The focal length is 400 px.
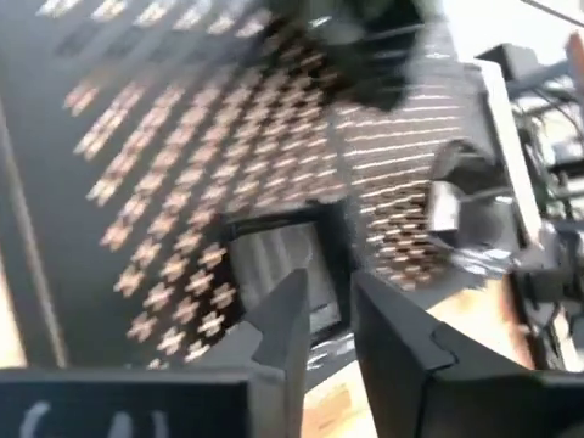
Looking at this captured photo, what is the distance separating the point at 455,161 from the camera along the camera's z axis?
0.781ft

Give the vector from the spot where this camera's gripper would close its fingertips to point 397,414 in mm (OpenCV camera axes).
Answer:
(7, 16, -38)

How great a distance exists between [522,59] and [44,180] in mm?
2227

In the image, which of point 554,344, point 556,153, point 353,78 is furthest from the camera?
point 556,153

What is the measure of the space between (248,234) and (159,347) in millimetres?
53

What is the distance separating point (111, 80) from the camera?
0.14 metres

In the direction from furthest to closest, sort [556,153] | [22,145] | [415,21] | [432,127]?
[556,153] → [432,127] → [415,21] → [22,145]

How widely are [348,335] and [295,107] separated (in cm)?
11.2

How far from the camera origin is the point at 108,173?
13.4 cm

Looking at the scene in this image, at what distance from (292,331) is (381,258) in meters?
0.15

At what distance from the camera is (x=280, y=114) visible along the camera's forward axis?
0.19m

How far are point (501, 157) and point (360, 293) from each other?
694 millimetres

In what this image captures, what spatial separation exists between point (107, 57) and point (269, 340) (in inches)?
4.92

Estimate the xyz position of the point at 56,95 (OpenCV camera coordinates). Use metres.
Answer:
(-0.076, -0.040, 0.129)

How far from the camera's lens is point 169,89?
15.4 centimetres

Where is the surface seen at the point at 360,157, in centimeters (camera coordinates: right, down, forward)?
(3.8, -3.4, 21.9)

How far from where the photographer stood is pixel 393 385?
7.3 centimetres

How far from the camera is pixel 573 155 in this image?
8.436 feet

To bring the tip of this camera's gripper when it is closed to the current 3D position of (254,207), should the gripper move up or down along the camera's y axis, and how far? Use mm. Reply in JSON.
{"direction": "up", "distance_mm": 25}

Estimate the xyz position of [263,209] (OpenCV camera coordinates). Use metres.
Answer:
(-0.012, -0.004, 0.170)

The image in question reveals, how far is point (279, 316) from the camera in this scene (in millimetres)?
75

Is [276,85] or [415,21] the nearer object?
[276,85]

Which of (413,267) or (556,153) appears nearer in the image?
(413,267)

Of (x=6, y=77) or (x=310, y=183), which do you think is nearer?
(x=6, y=77)

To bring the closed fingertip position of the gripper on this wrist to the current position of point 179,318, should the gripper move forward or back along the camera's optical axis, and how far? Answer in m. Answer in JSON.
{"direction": "forward", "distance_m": 0.031}

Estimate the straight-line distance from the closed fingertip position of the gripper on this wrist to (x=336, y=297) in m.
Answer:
0.07

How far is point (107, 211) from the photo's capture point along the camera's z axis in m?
0.13
